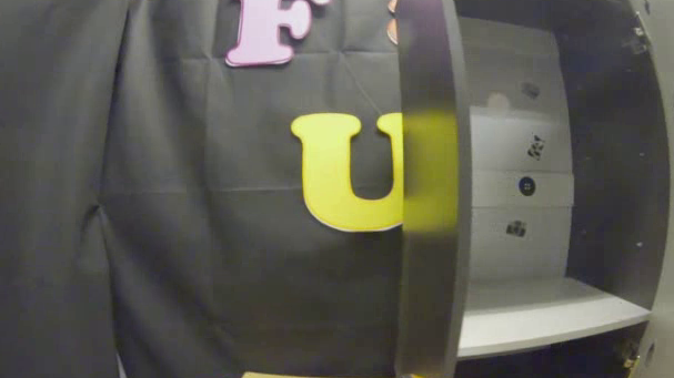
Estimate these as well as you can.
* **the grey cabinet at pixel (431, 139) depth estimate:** 19.1 inches
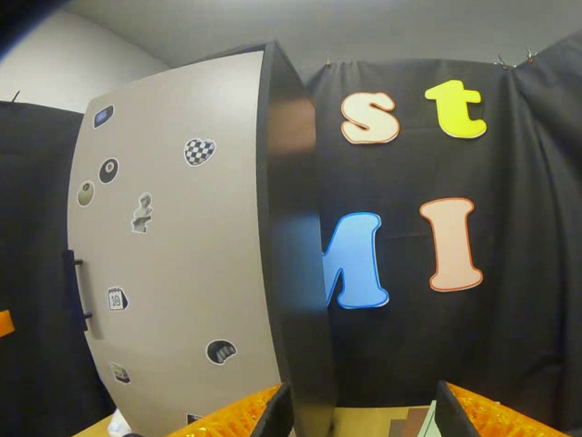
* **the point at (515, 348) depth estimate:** 24.6 inches
